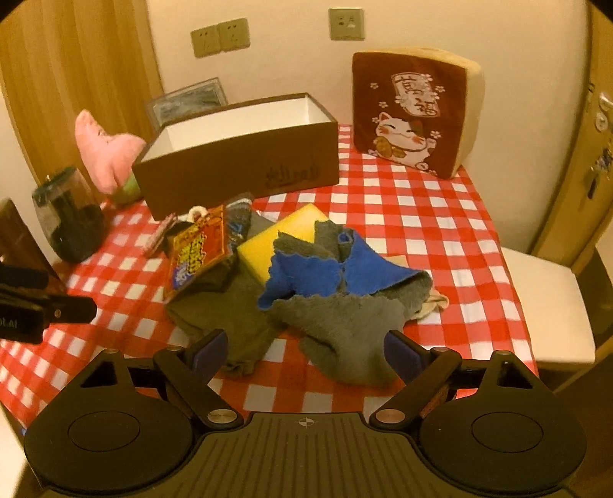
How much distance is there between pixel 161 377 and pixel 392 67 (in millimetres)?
545

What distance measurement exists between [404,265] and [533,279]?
69.2cm

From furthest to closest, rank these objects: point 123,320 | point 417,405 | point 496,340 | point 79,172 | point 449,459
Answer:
point 79,172
point 123,320
point 496,340
point 417,405
point 449,459

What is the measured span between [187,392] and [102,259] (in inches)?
18.80

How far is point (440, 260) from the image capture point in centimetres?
34.9

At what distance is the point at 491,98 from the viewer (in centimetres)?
55.7

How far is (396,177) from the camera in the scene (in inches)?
19.57

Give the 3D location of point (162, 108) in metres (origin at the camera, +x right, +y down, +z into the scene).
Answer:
(-0.363, -0.397, 0.581)

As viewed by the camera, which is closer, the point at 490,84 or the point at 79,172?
the point at 79,172

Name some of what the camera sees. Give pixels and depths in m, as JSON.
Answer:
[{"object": "grey-blue cloth", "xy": [345, 307], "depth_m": 0.239}, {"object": "box", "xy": [238, 169], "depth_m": 0.435}, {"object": "table", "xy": [441, 215], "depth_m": 0.412}]

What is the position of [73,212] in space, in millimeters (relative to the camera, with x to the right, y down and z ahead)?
(-400, -91, 369)

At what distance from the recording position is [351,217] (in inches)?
16.76

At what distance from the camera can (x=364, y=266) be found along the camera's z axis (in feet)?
0.935

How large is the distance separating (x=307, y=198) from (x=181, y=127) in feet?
1.223

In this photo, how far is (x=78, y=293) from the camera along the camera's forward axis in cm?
36.1

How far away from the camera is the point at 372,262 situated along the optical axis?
292mm

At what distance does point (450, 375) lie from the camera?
0.245ft
